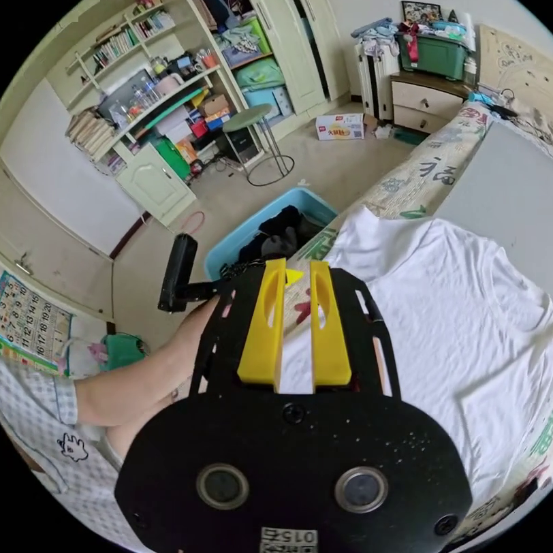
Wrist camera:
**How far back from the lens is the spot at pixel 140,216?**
Roughly 2.033 m.

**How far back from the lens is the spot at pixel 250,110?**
Roughly 1.070 m.

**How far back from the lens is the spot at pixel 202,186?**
Roughly 1.844 m.

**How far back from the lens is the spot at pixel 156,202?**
Roughly 1.539 m.

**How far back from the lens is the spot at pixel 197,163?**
Roughly 1.931 m.

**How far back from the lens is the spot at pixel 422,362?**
Roughly 0.223 m.

